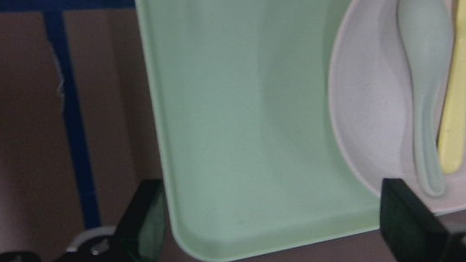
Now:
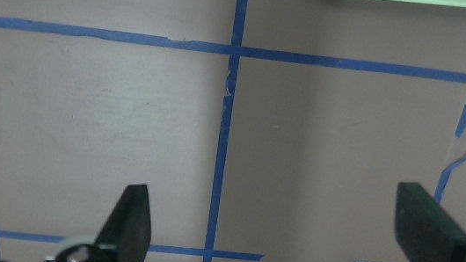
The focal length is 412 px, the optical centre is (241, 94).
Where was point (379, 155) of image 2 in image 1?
out of view
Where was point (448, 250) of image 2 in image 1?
on the gripper
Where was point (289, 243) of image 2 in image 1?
out of view
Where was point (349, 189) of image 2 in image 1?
out of view
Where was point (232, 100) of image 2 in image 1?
out of view
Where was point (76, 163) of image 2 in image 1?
out of view
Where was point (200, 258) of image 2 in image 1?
out of view
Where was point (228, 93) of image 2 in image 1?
out of view
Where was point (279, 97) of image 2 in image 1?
out of view
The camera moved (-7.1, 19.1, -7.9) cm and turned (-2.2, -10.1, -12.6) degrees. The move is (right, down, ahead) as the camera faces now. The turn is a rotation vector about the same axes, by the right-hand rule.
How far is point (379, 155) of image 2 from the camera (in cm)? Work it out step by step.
In image 1: out of view, so can't triangulate
Depth by eye ≈ 42.8 cm
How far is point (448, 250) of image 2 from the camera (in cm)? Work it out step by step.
In image 1: it moves with the camera, so can't triangulate
Depth by eye ≈ 10.7 cm
